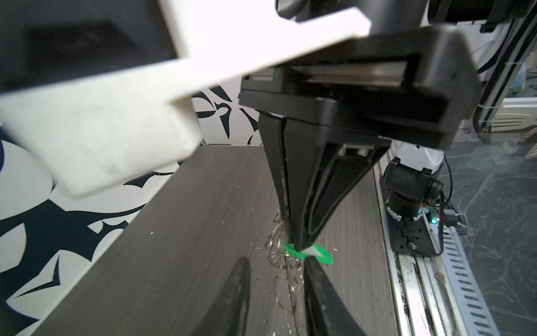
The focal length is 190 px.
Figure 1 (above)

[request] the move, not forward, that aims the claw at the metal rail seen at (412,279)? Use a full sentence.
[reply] Depth aside, aligning with the metal rail seen at (412,279) needs a move of 0.253 metres to the right and 0.248 metres down.
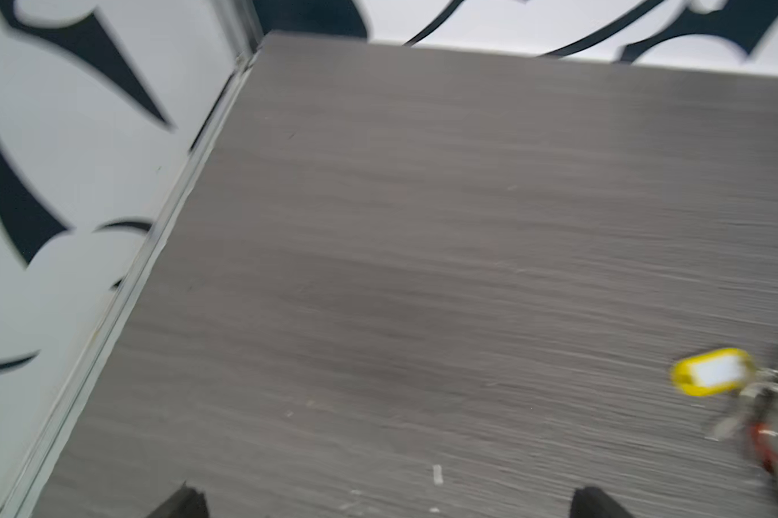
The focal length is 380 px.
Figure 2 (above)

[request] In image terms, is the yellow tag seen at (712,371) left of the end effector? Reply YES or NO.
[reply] NO
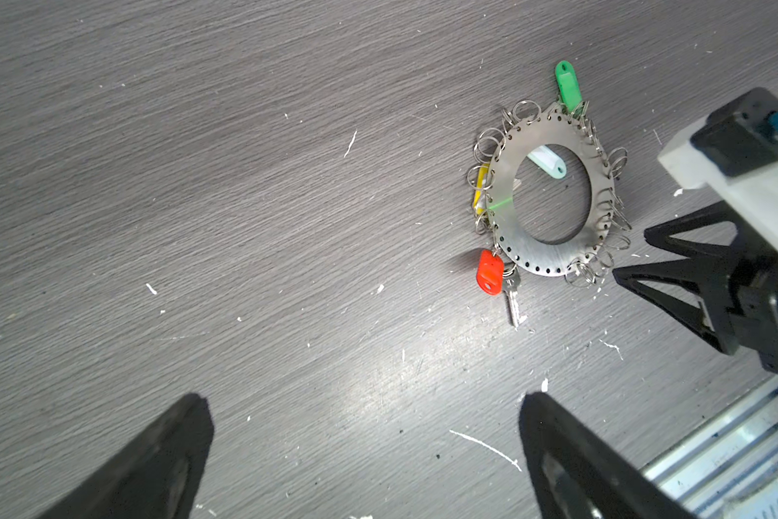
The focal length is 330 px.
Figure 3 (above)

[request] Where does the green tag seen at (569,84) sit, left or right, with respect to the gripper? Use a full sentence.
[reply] In this image, the green tag seen at (569,84) sits on the gripper's right.
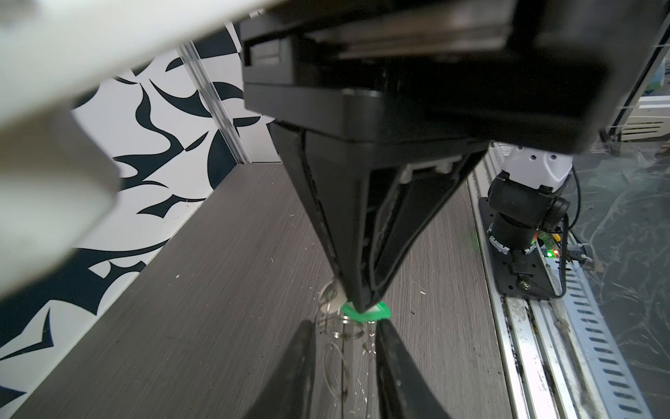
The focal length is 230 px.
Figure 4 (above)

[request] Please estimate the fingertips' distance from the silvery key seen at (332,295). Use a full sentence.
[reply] Right now, the silvery key seen at (332,295) is 0.014 metres from the gripper tips.
